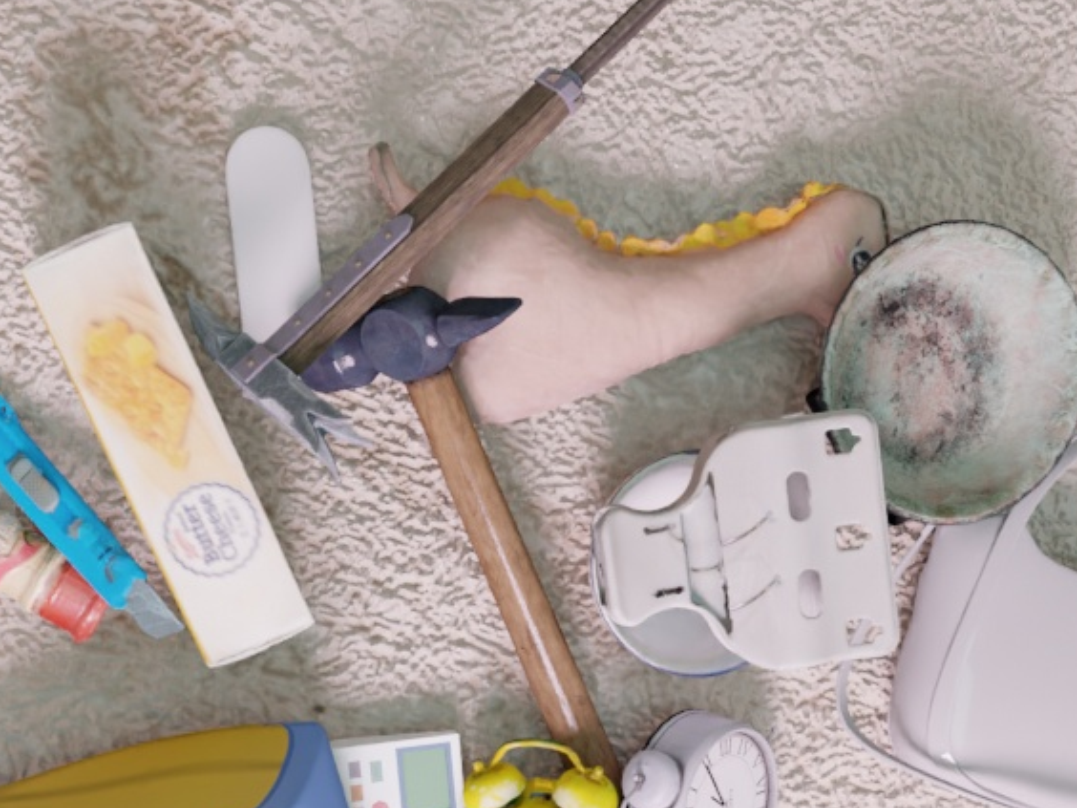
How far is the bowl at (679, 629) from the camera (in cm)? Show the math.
Edges: (660, 458), (711, 677)
Physical size ≈ 11.9 cm
Size in the image = √((711 − 660)² + (677 − 458)²) = 225 px
Focal length ≈ 1750 px
Depth = focal length × physical size / size in the image = 1750 × 11.9 / 225 = 92.6 cm
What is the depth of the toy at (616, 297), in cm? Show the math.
Edges: (457, 360), (887, 221)
Physical size ≈ 23.6 cm
Size in the image = √((887 − 457)² + (360 − 221)²) = 452 px
Depth = focal length × physical size / size in the image = 1750 × 23.6 / 452 = 91.4 cm
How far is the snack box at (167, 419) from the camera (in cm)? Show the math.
Edges: (75, 240), (265, 652)
Physical size ≈ 22.1 cm
Size in the image = √((265 − 75)² + (652 − 240)²) = 454 px
Depth = focal length × physical size / size in the image = 1750 × 22.1 / 454 = 85.2 cm
